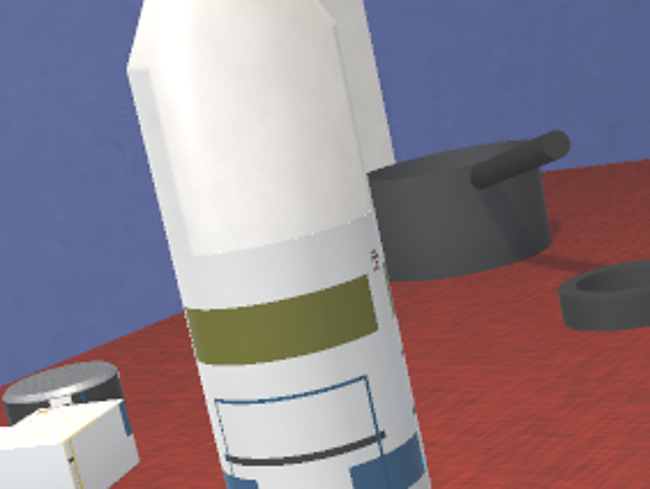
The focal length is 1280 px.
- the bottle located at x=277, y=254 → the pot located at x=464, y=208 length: 66 centimetres
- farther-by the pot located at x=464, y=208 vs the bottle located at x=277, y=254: 64 centimetres
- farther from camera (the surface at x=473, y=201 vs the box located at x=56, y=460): the surface at x=473, y=201
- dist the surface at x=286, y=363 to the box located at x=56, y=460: 26 centimetres
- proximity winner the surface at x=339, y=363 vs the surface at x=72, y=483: the surface at x=339, y=363
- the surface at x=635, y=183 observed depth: 146 centimetres
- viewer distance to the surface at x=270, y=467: 52 centimetres
